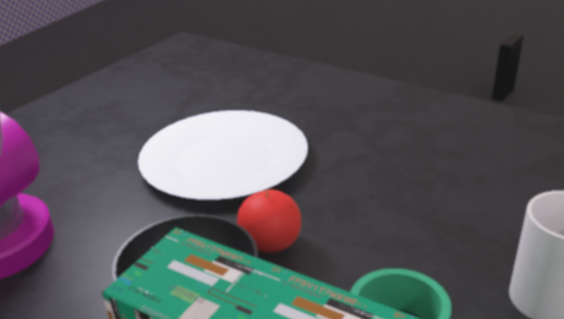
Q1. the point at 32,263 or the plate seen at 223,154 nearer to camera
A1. The point at 32,263 is closer to the camera.

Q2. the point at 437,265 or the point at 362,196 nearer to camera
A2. The point at 437,265 is closer to the camera.

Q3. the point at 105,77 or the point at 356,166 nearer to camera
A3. The point at 356,166 is closer to the camera.

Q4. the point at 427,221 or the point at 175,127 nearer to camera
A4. The point at 427,221 is closer to the camera.

